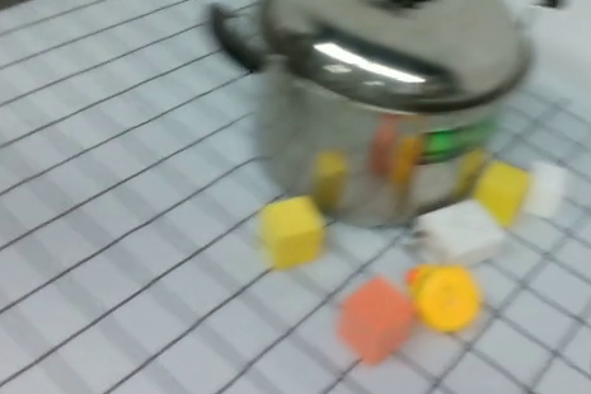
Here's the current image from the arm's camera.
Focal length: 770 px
How much is the width of the yellow block located at [291, 220]? Use a full sentence.
To grasp the yellow block located at [291, 220], the gripper must open about 4.5 cm.
How much distance separates the camera from the pot located at [389, 57]? Use a full sentence.
Looking through the camera, the pot located at [389, 57] is about 53.0 cm away.
